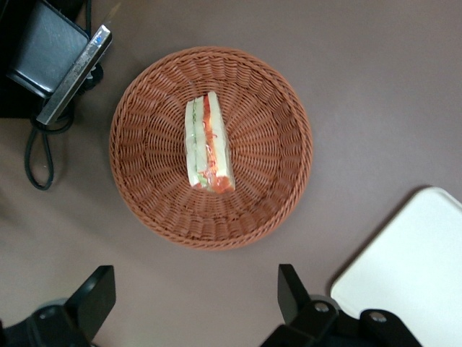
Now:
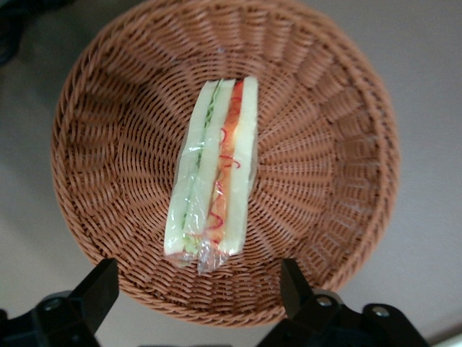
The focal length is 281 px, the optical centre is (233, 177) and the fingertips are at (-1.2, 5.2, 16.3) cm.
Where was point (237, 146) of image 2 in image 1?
[213, 127]
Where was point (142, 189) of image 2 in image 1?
[167, 177]
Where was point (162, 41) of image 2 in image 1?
[157, 87]
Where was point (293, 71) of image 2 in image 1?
[234, 81]
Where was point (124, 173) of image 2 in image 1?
[154, 172]
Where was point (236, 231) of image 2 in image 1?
[223, 165]
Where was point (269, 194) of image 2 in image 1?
[243, 155]
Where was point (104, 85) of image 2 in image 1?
[131, 121]
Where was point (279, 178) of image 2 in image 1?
[246, 144]
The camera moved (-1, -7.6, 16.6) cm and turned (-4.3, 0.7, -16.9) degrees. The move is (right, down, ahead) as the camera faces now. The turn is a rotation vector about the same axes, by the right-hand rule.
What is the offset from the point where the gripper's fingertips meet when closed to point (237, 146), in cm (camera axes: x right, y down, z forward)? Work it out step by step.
In image 1: (213, 127)
Lens distortion: small
With the camera's turn undone = (213, 127) rotated by (4.3, -0.7, 16.9) degrees = (228, 101)
Disparity in y = 101 − 146 = -45 px
Pixels from centre = 101 − 177 = -76 px
Depth = (focal length × move down − pixels from centre × move ahead) / disparity = (281 × (-7.6) − (-76) × 16.6) / (-45) = (-2135.6 − (-1261.6)) / (-45) = -874 / (-45) = 19.4 cm
Right of the camera = (x − centre x) × depth / focal length = (237 − 233) × 19.4 / 281 = 0.3 cm
Down from the camera = (y − centre y) × depth / focal length = (146 − 177) × 19.4 / 281 = -2.1 cm
From the fingertips = (right, down, depth) − fingertips = (0.3, -2.1, 19.4) − (-1.2, 5.2, 16.3) = (1.5, -7.3, 3.1) cm
Between the fingers? no
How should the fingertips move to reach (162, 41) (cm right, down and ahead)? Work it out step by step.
In image 1: (157, 87)
Lens distortion: small
With the camera's turn undone = (157, 87) rotated by (4.3, -0.7, 16.9) degrees = (185, 44)
Disparity in x = 185 − 162 = 23 px
Pixels from centre = 185 − 233 = -48 px
Depth = (focal length × move right − pixels from centre × move ahead) / disparity = (281 × (-1) − (-48) × 16.6) / 23 = (-281 − (-796.8)) / 23 = 515.8 / 23 = 22.4 cm
Right of the camera = (x − centre x) × depth / focal length = (162 − 233) × 22.4 / 281 = -5.7 cm
Down from the camera = (y − centre y) × depth / focal length = (41 − 177) × 22.4 / 281 = -10.8 cm
From the fingertips = (right, down, depth) − fingertips = (-5.7, -10.8, 22.4) − (-1.2, 5.2, 16.3) = (-4.5, -16.0, 6.1) cm
Between the fingers? no
